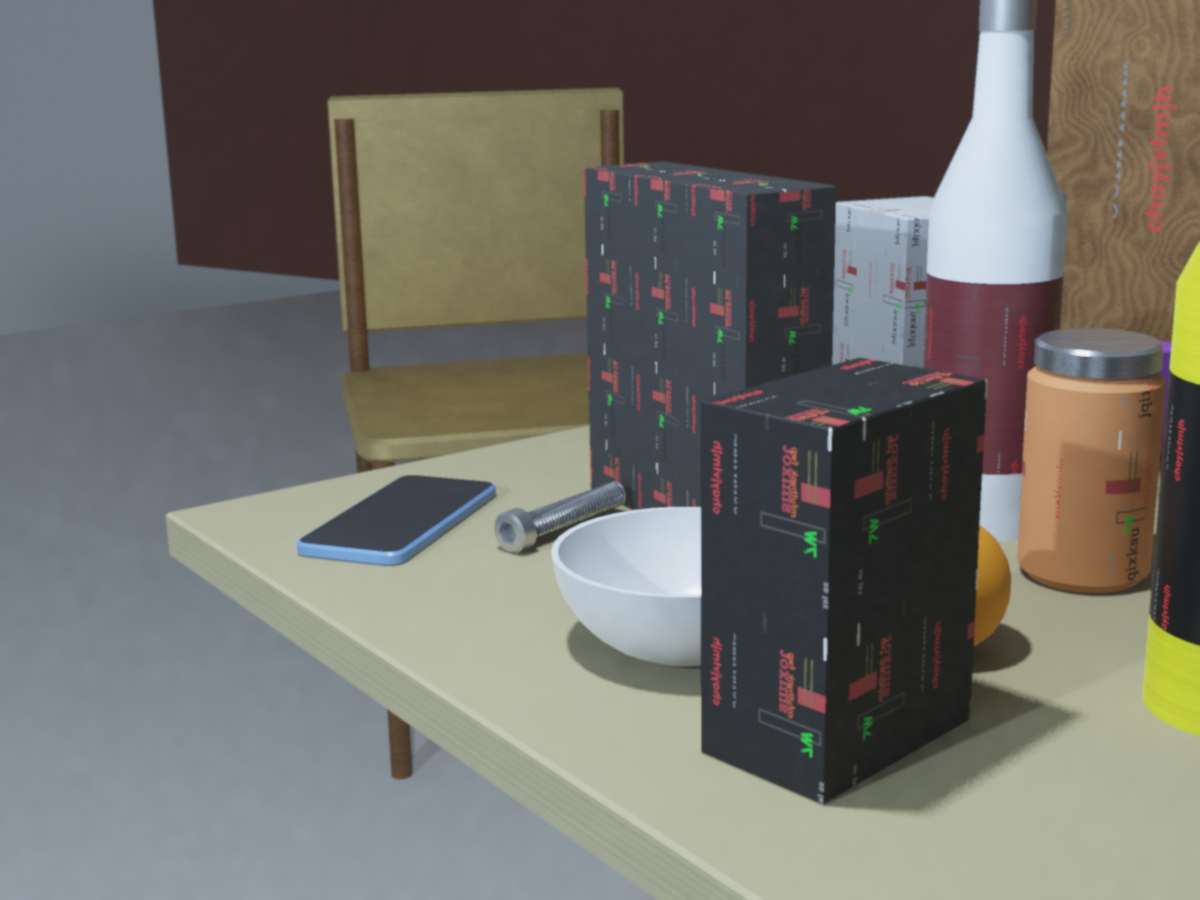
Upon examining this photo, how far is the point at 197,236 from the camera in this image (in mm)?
6129

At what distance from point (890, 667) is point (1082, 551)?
229mm

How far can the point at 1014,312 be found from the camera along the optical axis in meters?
0.854

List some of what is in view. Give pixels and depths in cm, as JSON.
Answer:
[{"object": "box", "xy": [838, 569], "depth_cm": 57.8}]

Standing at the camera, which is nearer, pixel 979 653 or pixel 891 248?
pixel 979 653

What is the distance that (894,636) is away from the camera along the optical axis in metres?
0.614

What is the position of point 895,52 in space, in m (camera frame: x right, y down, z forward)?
(0.845, -1.137, 4.417)

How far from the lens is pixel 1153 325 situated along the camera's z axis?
53.50 inches

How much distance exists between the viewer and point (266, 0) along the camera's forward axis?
18.500 ft

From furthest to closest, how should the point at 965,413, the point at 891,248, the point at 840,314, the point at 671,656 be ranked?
1. the point at 840,314
2. the point at 891,248
3. the point at 671,656
4. the point at 965,413

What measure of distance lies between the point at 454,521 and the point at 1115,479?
0.380 m

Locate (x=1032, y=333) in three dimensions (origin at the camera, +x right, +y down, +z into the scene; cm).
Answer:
(24.1, -6.5, 85.9)

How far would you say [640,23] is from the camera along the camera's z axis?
15.866ft

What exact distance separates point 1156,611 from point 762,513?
196mm

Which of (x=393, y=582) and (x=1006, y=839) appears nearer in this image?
(x=1006, y=839)

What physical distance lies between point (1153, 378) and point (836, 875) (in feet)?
1.178

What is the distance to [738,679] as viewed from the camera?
2.033 feet

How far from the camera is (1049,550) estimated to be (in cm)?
80.9
